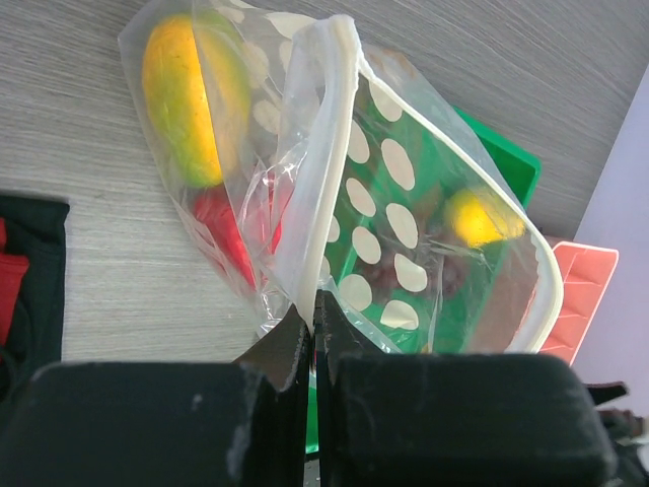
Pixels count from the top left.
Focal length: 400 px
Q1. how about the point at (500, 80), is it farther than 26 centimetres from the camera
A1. yes

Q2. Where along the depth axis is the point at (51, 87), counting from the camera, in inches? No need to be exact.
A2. The depth is 10 inches.

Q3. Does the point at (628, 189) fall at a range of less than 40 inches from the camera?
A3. yes

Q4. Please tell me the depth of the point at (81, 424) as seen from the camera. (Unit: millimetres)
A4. That's 30 millimetres.

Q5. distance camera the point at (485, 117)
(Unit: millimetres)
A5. The point at (485, 117) sits about 475 millimetres away.

